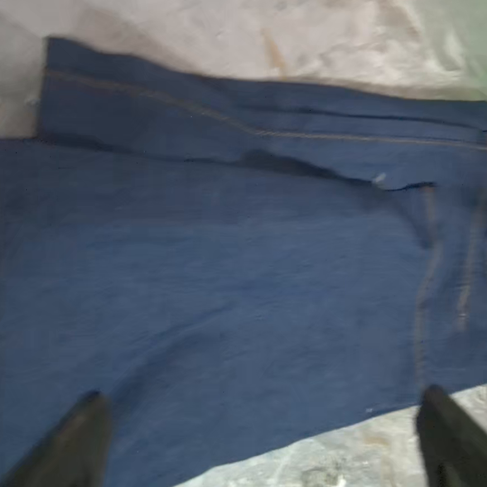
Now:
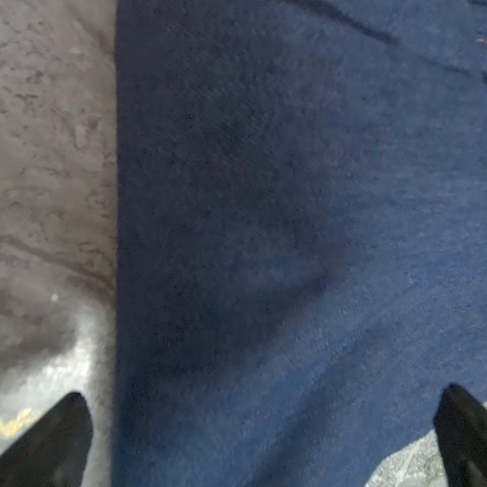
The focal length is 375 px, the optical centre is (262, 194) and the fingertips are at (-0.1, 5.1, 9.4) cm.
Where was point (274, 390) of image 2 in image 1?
[78, 365]
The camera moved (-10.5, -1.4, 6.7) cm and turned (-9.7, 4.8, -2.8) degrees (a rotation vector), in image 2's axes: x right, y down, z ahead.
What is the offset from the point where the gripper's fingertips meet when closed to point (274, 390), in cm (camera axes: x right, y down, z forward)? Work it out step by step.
In image 1: (78, 365)
Lens distortion: small
Corrected for the turn = (78, 365) rotated by (9.7, -4.8, 2.8) degrees = (43, 289)
Disparity in x = 43 - 274 = -231 px
Pixels from centre = 43 - 262 = -219 px
Depth = (focal length * move right - pixels from centre * move ahead) / disparity = (375 * (-10.5) - (-219) * 6.7) / (-231) = (-3937.5 - (-1467.3)) / (-231) = -2470.2 / (-231) = 10.7 cm
Right of the camera ≈ 0.3 cm
Down from the camera ≈ 5.2 cm
From the fingertips = (right, down, depth) - fingertips = (0.3, 5.2, 10.7) - (-0.1, 5.1, 9.4) = (0.4, 0.1, 1.3) cm
Between the fingers? maybe
